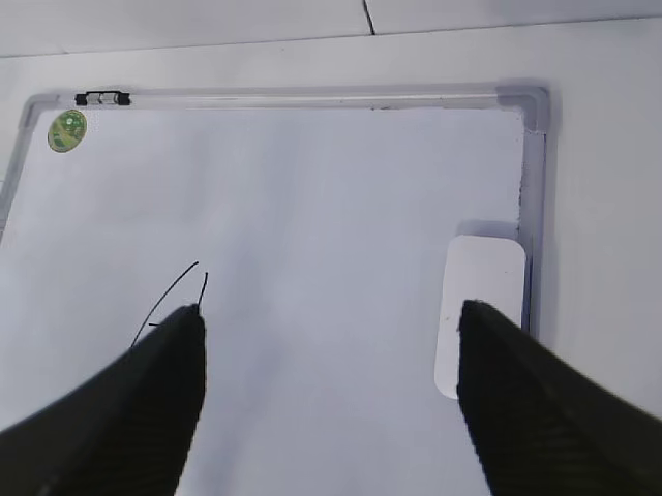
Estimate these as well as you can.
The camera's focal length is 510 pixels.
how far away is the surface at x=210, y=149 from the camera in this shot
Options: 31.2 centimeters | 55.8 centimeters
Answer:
55.8 centimeters
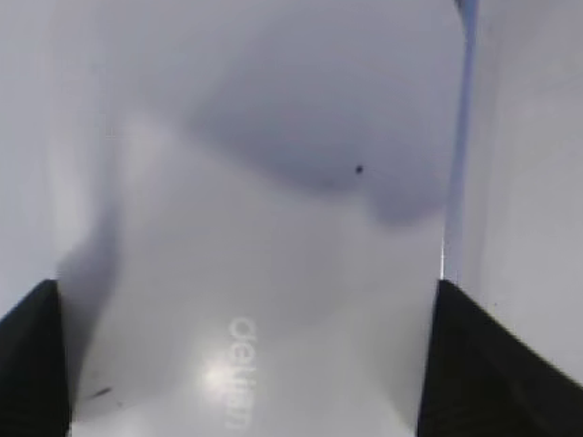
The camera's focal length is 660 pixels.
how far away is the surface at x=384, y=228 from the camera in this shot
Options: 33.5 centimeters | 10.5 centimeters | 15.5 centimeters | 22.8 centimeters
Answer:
10.5 centimeters
